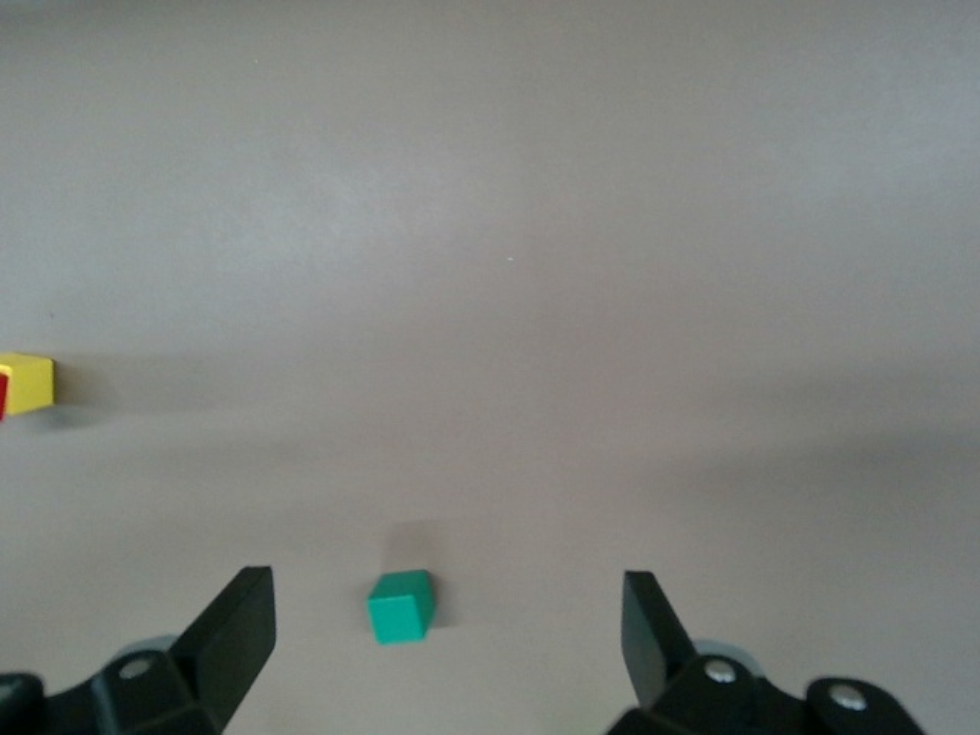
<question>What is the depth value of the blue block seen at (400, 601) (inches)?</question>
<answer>The blue block seen at (400, 601) sits about 21.7 in away.</answer>
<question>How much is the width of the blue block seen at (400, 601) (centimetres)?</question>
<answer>6.4 cm or so.</answer>
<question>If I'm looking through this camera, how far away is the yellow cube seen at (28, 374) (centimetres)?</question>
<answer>58.3 cm.</answer>
